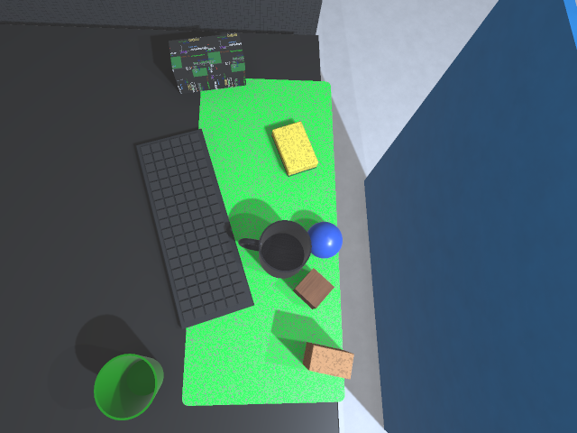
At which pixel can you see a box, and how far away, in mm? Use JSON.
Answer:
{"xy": [207, 62], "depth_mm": 703}

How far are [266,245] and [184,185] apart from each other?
19.1cm

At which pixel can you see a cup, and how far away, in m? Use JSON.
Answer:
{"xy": [127, 385], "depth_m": 0.615}

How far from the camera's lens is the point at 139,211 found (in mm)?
698

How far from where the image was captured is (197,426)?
24.04 inches

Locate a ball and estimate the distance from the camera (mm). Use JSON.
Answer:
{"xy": [325, 239], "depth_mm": 642}

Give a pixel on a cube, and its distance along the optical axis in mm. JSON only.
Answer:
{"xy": [313, 289], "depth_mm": 635}

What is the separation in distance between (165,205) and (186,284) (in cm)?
15.2

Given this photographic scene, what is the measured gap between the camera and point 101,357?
2.058 ft

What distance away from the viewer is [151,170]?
2.308 feet

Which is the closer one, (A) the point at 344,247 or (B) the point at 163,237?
(B) the point at 163,237

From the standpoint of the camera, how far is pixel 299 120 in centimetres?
77.4

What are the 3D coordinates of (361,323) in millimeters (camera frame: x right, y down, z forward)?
(308, 453, 1584)

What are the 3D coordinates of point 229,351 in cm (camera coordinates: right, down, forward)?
(-10.2, 23.2, 64.4)

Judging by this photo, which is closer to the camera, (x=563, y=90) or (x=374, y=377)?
(x=563, y=90)

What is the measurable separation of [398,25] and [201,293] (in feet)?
6.374

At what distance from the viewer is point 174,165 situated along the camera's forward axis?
2.332ft

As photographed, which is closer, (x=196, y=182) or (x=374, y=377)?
(x=196, y=182)

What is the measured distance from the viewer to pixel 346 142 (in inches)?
71.14

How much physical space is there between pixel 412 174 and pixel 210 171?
735mm

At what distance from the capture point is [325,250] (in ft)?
2.118
